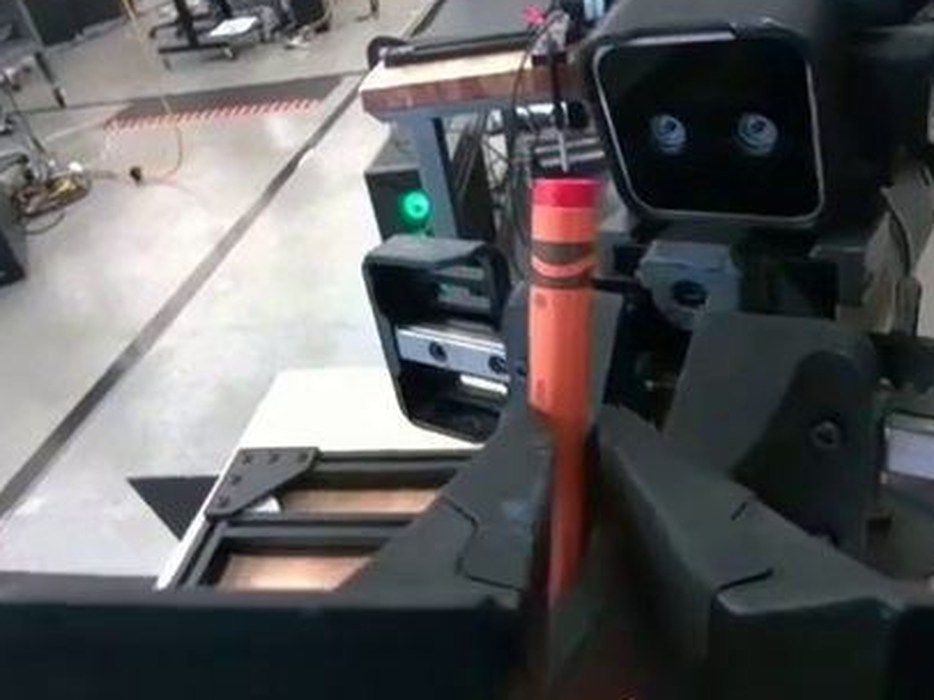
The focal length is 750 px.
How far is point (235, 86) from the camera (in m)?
4.68
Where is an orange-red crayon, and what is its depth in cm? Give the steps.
Location: (562, 226)
Endpoints: (552, 597), (565, 181)
Span in the image = √((565 − 552)² + (597 − 181)²) = 416 px
Real span ≈ 5.7 cm
Depth = focal length × real span ÷ span in the image = 750 × 5.7 ÷ 416 = 10.3 cm
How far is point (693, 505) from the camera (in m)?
0.07
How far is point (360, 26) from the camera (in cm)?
538.5
